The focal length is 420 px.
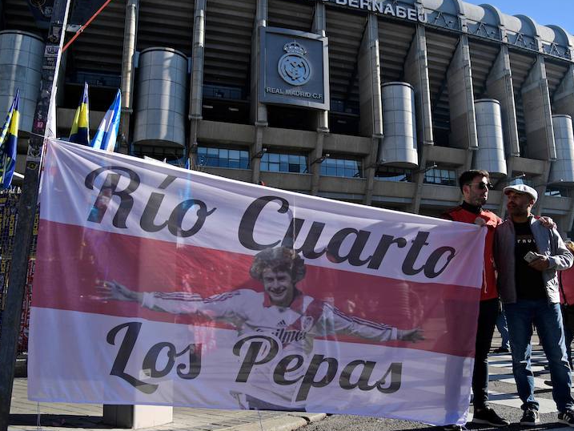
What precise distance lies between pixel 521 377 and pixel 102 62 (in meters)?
37.5

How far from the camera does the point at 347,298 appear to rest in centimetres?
365

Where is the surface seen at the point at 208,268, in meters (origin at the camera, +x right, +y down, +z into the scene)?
(-0.61, 0.42, 3.36)

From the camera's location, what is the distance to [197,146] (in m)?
31.1

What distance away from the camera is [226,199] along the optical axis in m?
3.52

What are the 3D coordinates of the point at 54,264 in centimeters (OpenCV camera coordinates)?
(-162, 34, 305)

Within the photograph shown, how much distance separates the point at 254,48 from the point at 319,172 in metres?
10.5

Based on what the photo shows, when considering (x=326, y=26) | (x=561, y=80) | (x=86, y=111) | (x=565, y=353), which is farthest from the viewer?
(x=561, y=80)

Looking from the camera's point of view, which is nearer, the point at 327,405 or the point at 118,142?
the point at 327,405

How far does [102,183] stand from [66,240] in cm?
49

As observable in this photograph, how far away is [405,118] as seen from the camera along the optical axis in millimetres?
33039

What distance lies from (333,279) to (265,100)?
27954 mm

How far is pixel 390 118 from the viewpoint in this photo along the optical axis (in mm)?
33261

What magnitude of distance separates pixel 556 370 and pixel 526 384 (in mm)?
286

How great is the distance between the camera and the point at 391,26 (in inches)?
1400

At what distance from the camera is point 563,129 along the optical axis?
38.8 meters

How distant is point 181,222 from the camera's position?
338 centimetres

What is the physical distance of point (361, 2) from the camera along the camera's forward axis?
33847mm

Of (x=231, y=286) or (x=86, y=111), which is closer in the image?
(x=231, y=286)

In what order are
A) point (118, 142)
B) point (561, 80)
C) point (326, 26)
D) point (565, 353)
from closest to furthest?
point (565, 353) < point (118, 142) < point (326, 26) < point (561, 80)

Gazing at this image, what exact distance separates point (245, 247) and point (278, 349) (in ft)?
2.80

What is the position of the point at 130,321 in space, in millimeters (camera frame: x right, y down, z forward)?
(-1113, 760, 3100)

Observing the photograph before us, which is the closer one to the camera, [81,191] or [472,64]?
[81,191]
